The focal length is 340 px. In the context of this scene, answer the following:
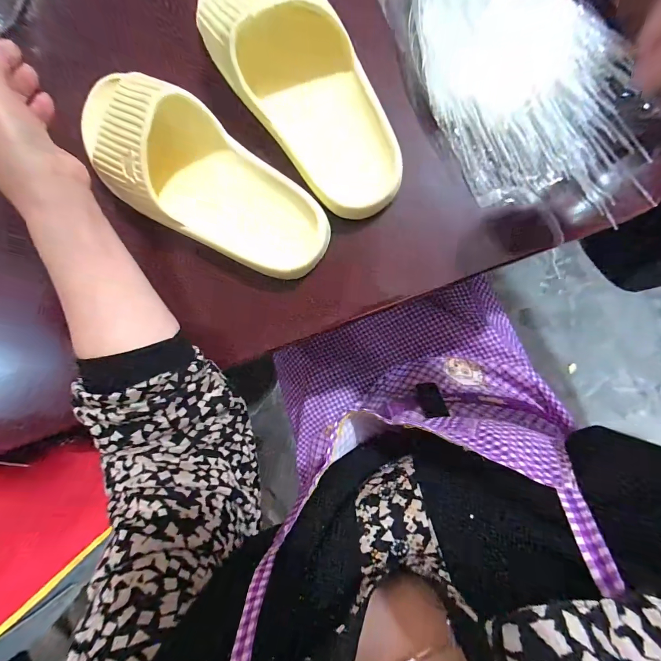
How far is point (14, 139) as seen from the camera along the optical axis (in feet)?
0.77

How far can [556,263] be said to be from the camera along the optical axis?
102.0 cm

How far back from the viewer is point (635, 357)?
1010 millimetres

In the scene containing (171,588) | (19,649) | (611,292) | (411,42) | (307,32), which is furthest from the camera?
(611,292)

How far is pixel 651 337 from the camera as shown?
40.01 inches

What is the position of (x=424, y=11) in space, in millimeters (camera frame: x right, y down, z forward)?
(77, -261, 280)

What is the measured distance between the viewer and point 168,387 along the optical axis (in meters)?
0.27

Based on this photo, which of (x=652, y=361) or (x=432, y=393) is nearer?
(x=432, y=393)

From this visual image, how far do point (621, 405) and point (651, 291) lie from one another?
13.74 inches

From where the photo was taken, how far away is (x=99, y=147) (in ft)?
0.97

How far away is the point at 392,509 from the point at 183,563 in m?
0.14

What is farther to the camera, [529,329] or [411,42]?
[529,329]

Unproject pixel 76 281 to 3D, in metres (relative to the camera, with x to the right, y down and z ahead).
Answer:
(-0.195, -0.037, 0.263)

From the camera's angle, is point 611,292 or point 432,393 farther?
point 611,292

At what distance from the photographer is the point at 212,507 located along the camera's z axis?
0.26 meters

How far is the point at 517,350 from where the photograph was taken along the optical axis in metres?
0.49

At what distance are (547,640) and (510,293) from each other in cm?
114.1

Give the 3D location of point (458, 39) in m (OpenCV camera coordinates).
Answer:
(0.104, -0.236, 0.279)

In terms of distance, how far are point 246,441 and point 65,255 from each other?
8.15 inches

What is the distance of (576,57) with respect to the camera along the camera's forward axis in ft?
0.84

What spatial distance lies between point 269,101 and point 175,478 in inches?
11.82

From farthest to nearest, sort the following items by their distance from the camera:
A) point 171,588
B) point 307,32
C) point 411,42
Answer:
point 411,42 > point 307,32 > point 171,588

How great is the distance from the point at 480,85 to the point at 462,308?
0.30 m
